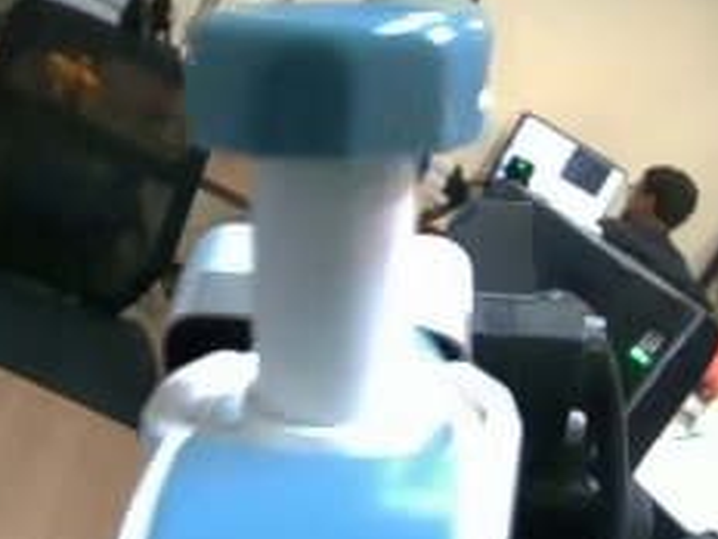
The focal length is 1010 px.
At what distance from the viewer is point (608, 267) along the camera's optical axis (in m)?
0.232

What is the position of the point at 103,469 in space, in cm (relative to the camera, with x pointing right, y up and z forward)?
(-22.0, -17.2, 84.6)

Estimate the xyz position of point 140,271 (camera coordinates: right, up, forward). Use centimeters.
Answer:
(-42.7, -0.5, 194.9)

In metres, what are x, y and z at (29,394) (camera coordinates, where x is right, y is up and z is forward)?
(-0.301, -0.115, 0.898)

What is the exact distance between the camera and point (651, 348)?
9.06 inches

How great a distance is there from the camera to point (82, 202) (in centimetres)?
190.6

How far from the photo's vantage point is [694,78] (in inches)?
176.91

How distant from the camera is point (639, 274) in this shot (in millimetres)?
231

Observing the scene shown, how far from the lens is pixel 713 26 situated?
14.620 ft

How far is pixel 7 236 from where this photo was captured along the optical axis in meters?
1.859

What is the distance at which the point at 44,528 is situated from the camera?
0.731 metres

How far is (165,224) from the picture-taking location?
1.965m
